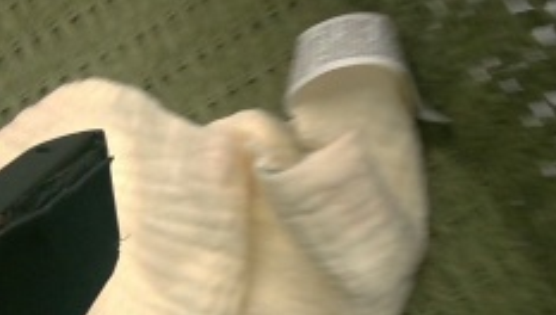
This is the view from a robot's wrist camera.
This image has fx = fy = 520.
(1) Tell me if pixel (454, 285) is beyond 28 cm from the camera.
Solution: No
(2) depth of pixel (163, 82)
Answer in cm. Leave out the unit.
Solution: 24.7
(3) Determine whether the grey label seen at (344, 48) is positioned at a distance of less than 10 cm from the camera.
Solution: No
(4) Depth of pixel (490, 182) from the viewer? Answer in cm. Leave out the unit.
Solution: 20.2
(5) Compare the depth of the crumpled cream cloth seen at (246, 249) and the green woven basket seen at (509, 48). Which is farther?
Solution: crumpled cream cloth
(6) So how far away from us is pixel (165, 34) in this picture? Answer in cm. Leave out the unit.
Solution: 25.6
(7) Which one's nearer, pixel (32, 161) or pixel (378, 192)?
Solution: pixel (32, 161)
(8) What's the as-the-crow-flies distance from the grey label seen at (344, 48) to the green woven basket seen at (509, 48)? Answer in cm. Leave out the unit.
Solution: 6.4
